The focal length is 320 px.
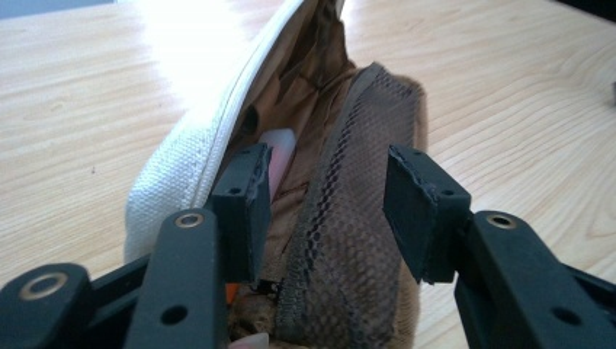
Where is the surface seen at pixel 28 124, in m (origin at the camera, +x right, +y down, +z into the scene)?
(-0.222, -0.040, 0.248)

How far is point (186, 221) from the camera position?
0.073 m

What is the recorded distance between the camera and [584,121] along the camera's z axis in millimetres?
278

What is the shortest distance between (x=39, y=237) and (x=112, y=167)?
0.195ft

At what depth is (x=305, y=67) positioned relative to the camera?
26.6 centimetres

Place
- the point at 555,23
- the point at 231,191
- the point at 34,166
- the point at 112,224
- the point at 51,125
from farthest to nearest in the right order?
1. the point at 555,23
2. the point at 51,125
3. the point at 34,166
4. the point at 112,224
5. the point at 231,191

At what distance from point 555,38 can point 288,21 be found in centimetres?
41.9

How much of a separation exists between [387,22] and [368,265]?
0.354 meters

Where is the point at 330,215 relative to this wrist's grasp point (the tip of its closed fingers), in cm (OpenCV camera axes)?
(0.0, 1.6, 2.9)

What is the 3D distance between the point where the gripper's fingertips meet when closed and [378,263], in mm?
47

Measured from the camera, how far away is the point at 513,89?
306mm

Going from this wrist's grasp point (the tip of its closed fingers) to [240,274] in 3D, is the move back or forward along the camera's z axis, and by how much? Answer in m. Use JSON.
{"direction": "back", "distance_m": 0.032}

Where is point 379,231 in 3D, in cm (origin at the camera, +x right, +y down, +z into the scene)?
(3.3, 2.6, 14.3)

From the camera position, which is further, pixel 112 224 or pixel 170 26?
pixel 170 26

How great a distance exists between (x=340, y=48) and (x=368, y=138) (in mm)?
100

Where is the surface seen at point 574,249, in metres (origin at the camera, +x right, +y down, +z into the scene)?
(0.165, 0.046, 0.194)

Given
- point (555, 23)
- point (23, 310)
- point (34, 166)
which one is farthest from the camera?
point (555, 23)

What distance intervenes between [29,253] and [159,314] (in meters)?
0.189

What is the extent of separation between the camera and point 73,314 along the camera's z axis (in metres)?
0.052

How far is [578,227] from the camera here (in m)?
0.204

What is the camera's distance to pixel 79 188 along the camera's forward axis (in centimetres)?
20.9

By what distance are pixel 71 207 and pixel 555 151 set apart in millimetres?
355

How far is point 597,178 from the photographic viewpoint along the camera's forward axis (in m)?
0.233

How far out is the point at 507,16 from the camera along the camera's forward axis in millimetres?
419

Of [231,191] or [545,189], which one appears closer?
[231,191]

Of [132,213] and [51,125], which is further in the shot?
[51,125]

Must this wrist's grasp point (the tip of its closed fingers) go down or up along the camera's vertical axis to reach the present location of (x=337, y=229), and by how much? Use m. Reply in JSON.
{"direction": "down", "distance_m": 0.022}
